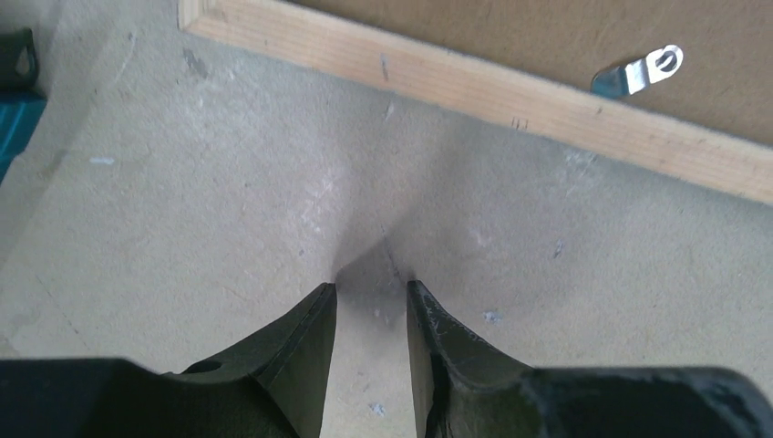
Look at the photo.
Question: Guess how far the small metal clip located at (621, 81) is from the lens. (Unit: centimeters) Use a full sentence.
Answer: The range from the camera to the small metal clip located at (621, 81) is 10.9 centimeters.

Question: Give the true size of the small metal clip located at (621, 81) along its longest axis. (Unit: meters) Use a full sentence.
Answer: Measured end to end, the small metal clip located at (621, 81) is approximately 0.025 meters.

